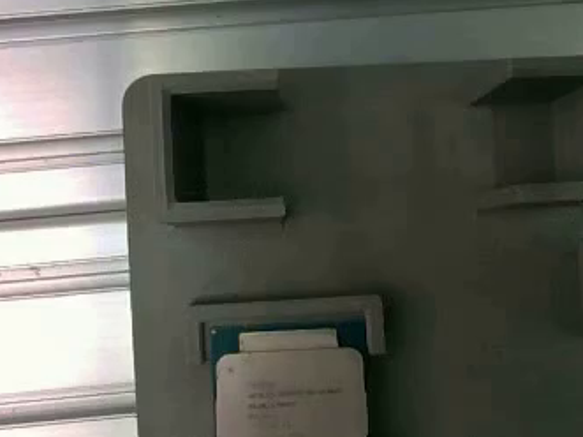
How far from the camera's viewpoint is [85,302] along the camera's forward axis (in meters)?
0.219

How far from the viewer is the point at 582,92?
7.74 inches

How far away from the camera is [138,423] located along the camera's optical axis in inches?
8.40

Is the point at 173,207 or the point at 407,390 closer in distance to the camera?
the point at 173,207

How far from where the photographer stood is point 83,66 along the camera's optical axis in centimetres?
22.0

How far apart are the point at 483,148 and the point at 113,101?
0.118 m

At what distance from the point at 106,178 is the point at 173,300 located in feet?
0.145

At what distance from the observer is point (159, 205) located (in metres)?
0.176

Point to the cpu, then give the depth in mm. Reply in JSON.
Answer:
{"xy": [291, 416], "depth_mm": 201}

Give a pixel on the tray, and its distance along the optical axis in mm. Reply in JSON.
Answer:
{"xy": [488, 303], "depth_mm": 218}

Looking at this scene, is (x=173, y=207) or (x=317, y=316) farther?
(x=317, y=316)

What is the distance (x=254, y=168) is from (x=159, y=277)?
4.4 centimetres

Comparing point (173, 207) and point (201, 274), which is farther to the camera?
point (201, 274)

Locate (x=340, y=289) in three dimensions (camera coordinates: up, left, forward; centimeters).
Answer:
(-2.2, -1.5, 21.6)

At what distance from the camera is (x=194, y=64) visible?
22.2 centimetres

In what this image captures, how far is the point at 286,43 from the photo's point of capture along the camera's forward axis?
0.731ft

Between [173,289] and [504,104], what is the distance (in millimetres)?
118

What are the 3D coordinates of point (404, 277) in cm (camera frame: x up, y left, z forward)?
(-1.8, -3.5, 21.7)

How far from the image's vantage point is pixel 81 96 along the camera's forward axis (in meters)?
0.220
